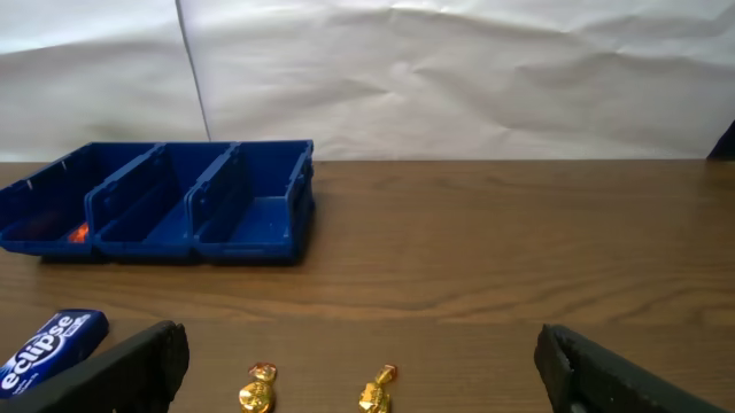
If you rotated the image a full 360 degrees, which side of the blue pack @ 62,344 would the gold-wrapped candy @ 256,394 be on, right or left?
Right.

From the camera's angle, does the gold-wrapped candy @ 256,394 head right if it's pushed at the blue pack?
No.

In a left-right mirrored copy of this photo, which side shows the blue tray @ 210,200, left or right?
Right.

